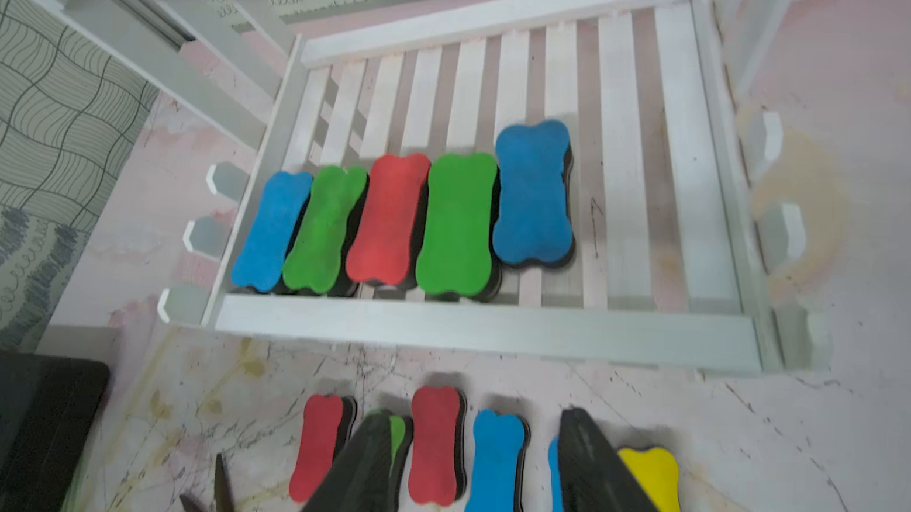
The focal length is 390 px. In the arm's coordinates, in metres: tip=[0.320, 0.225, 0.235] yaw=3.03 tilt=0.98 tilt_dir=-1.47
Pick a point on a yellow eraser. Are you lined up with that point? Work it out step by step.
Yellow eraser: at (654, 467)
Spot straight below the gripper: (563, 431)
Error right in the picture ≈ 0.055 m
Error up in the picture ≈ -0.018 m
Picture right, in the arm's axes = (cos(yaw), sin(yaw)) = (cos(3.03), sin(3.03)) = (-0.994, 0.111)
Picture up, in the arm's axes = (-sin(yaw), cos(yaw)) = (-0.111, -0.994)
Move = error right · picture right + error up · picture up = 0.055 · (-0.994, 0.111) + (-0.018) · (-0.111, -0.994) = (-0.053, 0.024) m
Target = tip + move = (0.320, 0.225) + (-0.053, 0.024) = (0.267, 0.249) m
Distance to move = √((-0.053)² + 0.024²) = 0.058 m
Lined up (within 0.02 m)? 0.058 ≥ 0.02, so no
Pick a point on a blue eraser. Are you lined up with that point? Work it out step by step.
Blue eraser: at (256, 272)
Spot straight below the gripper: (563, 431)
Error right in the picture ≈ -0.153 m
Error up in the picture ≈ 0.074 m
Picture right, in the arm's axes = (cos(yaw), sin(yaw)) = (cos(3.03), sin(3.03)) = (-0.994, 0.111)
Picture up, in the arm's axes = (-sin(yaw), cos(yaw)) = (-0.111, -0.994)
Move = error right · picture right + error up · picture up = -0.153 · (-0.994, 0.111) + 0.074 · (-0.111, -0.994) = (0.144, -0.091) m
Target = tip + move = (0.320, 0.225) + (0.144, -0.091) = (0.464, 0.134) m
Distance to move = √(0.144² + (-0.091)²) = 0.170 m
Lined up (within 0.02 m)? 0.170 ≥ 0.02, so no
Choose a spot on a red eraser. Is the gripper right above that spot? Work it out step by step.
Red eraser: at (435, 484)
Spot straight below the gripper: (563, 431)
Error right in the picture ≈ -0.090 m
Error up in the picture ≈ -0.032 m
Picture right, in the arm's axes = (cos(yaw), sin(yaw)) = (cos(3.03), sin(3.03)) = (-0.994, 0.111)
Picture up, in the arm's axes = (-sin(yaw), cos(yaw)) = (-0.111, -0.994)
Move = error right · picture right + error up · picture up = -0.090 · (-0.994, 0.111) + (-0.032) · (-0.111, -0.994) = (0.093, 0.022) m
Target = tip + move = (0.320, 0.225) + (0.093, 0.022) = (0.413, 0.247) m
Distance to move = √(0.093² + 0.022²) = 0.096 m
Lined up (within 0.02 m)? 0.096 ≥ 0.02, so no
